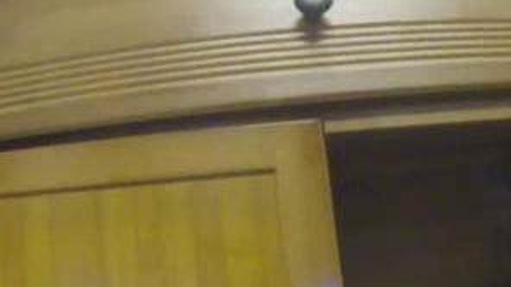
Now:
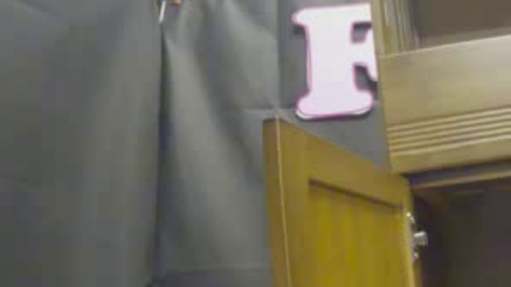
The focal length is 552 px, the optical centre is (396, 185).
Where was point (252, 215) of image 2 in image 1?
out of view
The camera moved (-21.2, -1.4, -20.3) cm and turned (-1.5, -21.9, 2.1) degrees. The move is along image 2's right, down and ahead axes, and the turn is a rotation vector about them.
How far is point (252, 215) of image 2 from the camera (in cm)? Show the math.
Match in image 1: out of view, so can't triangulate
Estimated depth ≈ 128.1 cm
